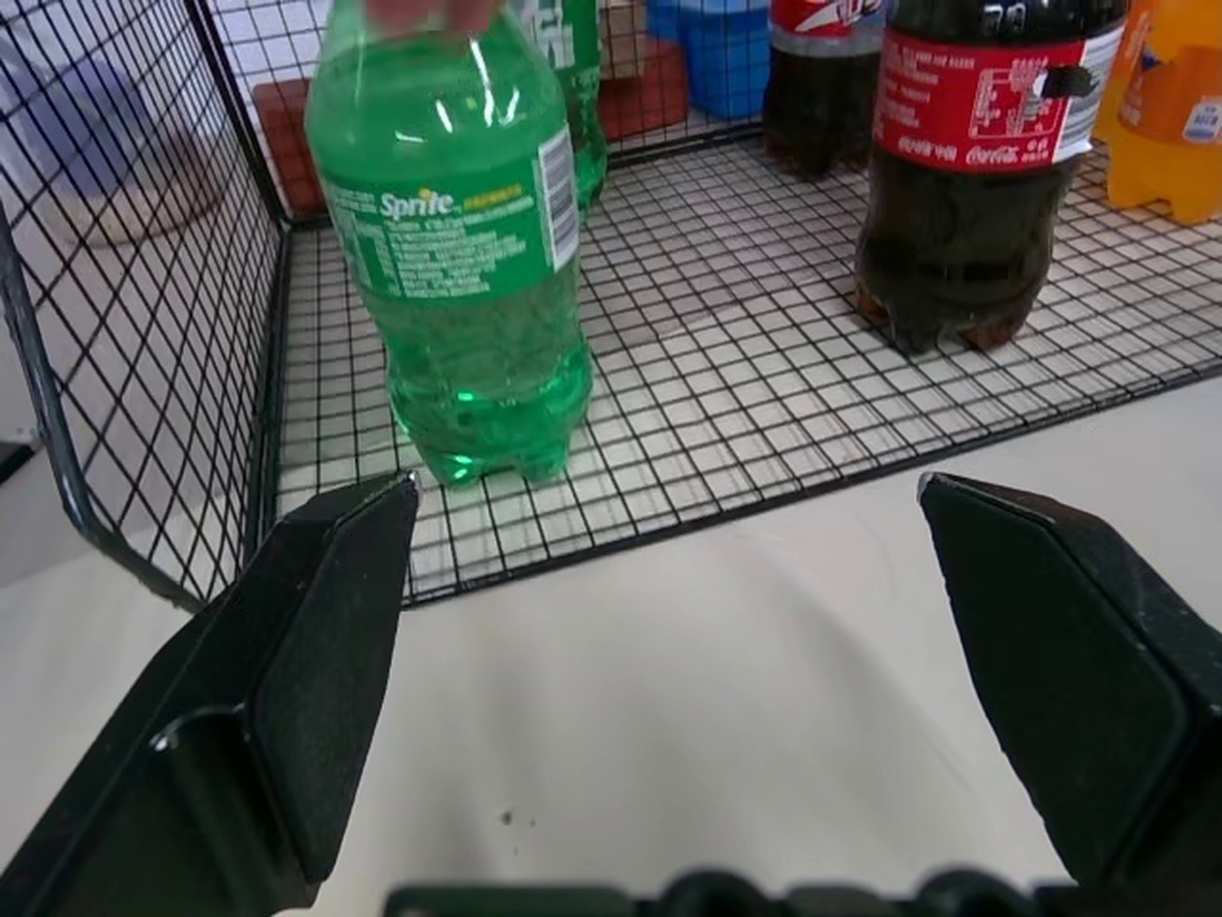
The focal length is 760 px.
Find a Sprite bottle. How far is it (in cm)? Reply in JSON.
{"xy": [459, 239], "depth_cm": 17.1}
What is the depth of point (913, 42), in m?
0.20
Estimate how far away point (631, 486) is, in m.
0.23
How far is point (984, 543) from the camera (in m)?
0.09
